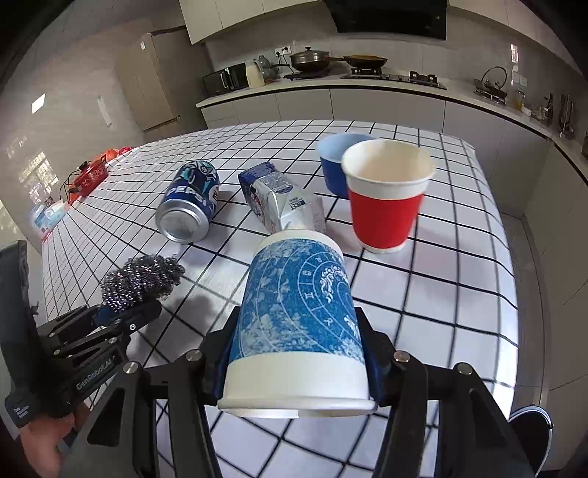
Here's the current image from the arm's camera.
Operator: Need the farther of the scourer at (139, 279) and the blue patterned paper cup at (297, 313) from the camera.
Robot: My answer is the scourer.
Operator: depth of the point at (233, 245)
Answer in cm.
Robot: It's 22.9 centimetres away.
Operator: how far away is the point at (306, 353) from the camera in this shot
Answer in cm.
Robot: Depth: 6.8 centimetres.
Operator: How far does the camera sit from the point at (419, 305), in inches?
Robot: Its depth is about 6.0 inches.
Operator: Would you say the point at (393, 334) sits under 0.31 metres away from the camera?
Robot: Yes.
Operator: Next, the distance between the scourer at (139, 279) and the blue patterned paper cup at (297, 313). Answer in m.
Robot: Close to 0.146 metres.
